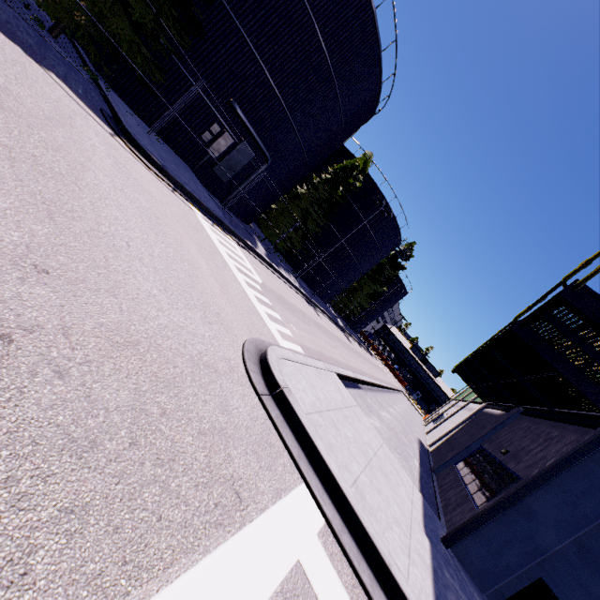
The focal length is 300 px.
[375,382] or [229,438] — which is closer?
[229,438]

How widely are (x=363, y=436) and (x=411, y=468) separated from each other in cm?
478

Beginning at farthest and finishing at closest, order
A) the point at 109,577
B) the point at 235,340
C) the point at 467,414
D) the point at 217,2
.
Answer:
the point at 467,414, the point at 217,2, the point at 235,340, the point at 109,577

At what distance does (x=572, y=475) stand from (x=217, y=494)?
7974 mm

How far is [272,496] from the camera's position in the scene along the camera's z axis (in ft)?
10.9

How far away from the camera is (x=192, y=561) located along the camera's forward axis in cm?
210

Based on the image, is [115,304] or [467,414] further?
[467,414]

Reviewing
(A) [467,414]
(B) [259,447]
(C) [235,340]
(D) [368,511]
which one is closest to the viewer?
(B) [259,447]

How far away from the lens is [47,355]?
2244mm

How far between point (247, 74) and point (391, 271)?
37.5m

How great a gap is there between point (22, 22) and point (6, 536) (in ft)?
40.9

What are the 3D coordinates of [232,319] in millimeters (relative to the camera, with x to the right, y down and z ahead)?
(-1382, 396, 6184)

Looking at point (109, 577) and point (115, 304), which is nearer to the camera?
point (109, 577)

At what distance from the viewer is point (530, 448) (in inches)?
375

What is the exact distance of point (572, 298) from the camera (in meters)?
5.14

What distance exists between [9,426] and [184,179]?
11.6 meters

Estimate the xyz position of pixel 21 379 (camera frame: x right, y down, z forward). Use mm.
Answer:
(-1839, 522, 1979)

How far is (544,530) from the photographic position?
21.2ft

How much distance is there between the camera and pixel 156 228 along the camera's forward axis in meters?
6.09

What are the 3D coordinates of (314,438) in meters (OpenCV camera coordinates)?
(0.22, 2.14, 4.64)

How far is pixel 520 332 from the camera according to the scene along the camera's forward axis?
7.81 meters

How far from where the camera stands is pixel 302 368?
6945 mm

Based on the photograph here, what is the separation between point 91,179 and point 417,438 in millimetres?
21477
